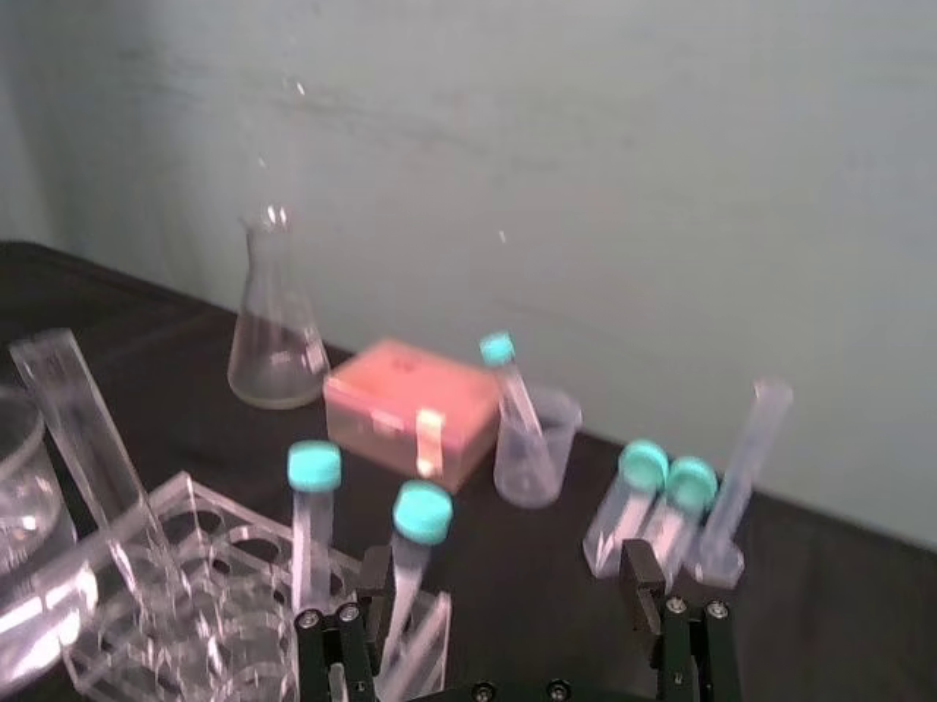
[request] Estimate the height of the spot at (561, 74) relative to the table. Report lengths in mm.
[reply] around 241 mm
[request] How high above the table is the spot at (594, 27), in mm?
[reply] around 289 mm
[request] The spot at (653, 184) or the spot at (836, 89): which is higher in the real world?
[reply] the spot at (836, 89)
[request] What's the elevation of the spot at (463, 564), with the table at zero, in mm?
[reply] around 0 mm
